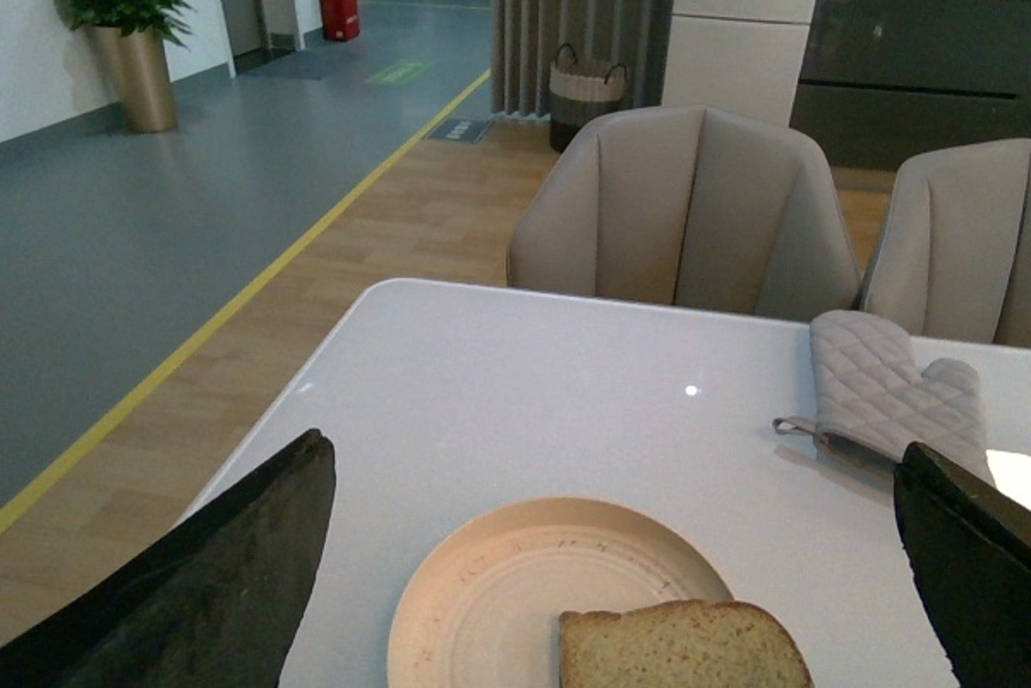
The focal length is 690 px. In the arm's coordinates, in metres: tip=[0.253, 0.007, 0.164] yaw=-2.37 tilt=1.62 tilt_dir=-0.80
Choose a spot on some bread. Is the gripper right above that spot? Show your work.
Bread: pixel (687, 663)
Going straight down, the gripper lands: below the image
Error right in the image ~ 0.080 m
Error up in the image ~ 0.173 m
Image right, in the arm's axes = (cos(yaw), sin(yaw)) = (cos(-2.37), sin(-2.37)) = (-0.717, -0.697)
Image up, in the arm's axes = (-sin(yaw), cos(yaw)) = (0.697, -0.717)
Move = error right * image right + error up * image up = 0.080 * (-0.717, -0.697) + 0.173 * (0.697, -0.717) = (0.063, -0.180) m
New position = tip + move = (0.253, 0.007) + (0.063, -0.180) = (0.316, -0.173) m
Distance to move = sqrt(0.063**2 + (-0.180)**2) = 0.191 m
Lined up (within 0.02 m)? 0.191 >= 0.02, so no
